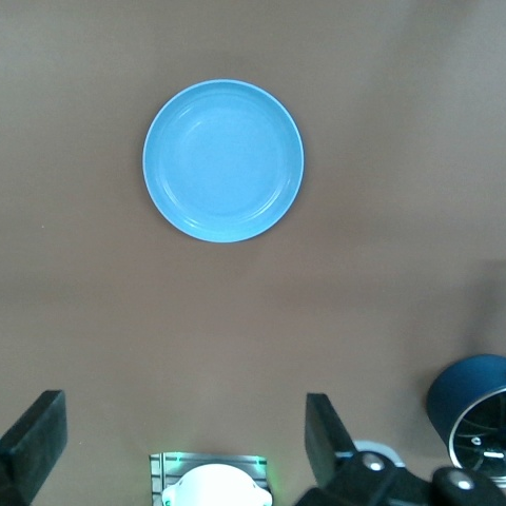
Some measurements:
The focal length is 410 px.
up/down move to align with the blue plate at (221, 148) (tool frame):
15.3cm up.
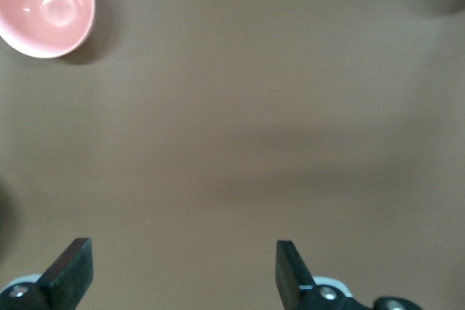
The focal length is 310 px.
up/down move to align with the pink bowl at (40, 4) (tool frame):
21.1cm up.
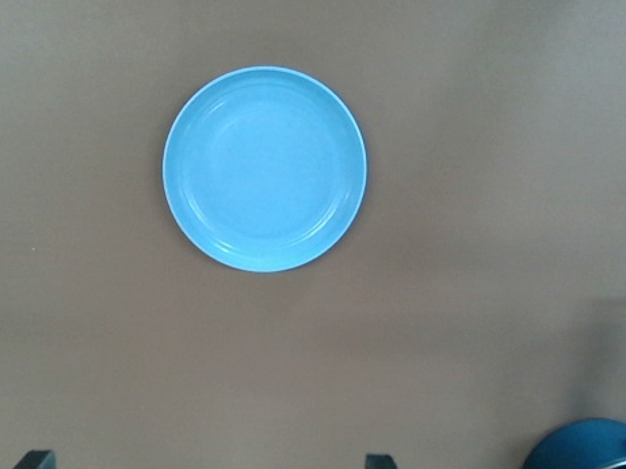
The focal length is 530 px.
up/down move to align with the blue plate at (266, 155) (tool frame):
13.8cm up.
